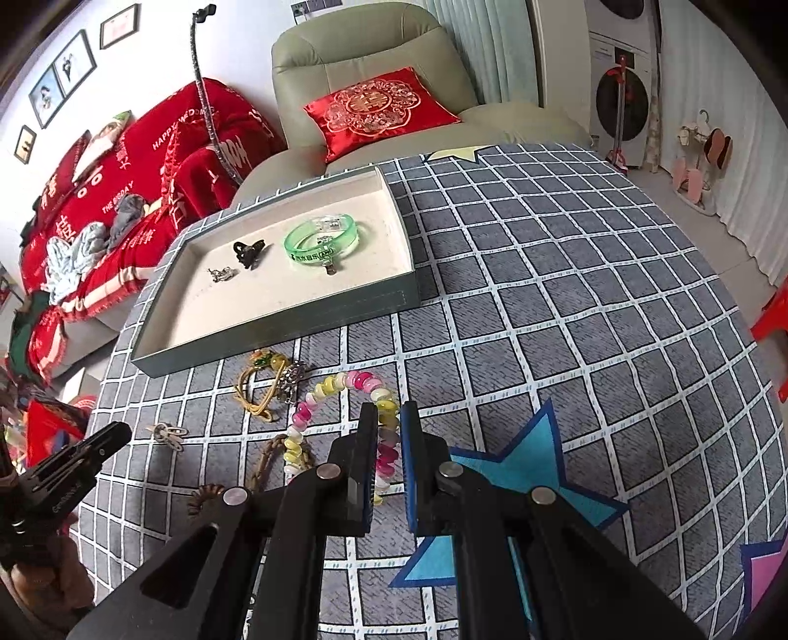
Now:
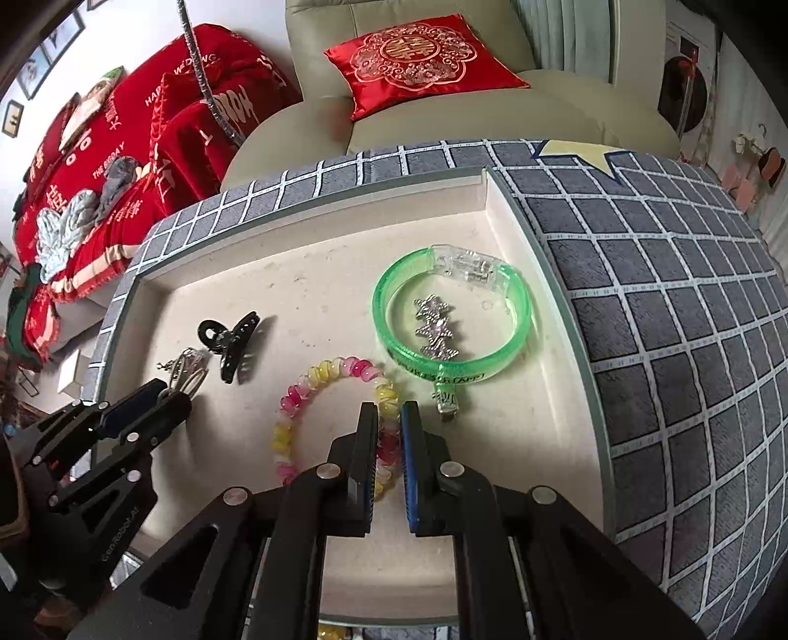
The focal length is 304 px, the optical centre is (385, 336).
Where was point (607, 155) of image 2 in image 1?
[476, 151]
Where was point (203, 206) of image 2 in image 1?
[223, 213]
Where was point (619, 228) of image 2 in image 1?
[464, 183]
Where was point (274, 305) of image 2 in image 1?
[272, 241]
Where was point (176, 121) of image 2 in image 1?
[188, 162]
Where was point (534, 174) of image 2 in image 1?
[418, 170]
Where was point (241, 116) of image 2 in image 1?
[238, 162]
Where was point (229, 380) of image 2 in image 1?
[247, 269]
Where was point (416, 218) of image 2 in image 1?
[346, 198]
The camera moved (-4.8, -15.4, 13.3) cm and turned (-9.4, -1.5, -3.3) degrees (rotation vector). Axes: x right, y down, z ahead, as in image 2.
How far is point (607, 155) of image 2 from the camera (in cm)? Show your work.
In image 1: (476, 151)
Lens distortion: too large to triangulate
Depth by eye ≈ 19.3 cm
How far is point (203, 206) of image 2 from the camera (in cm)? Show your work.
In image 1: (223, 213)
Lens distortion: too large to triangulate
Depth by eye ≈ 28.2 cm
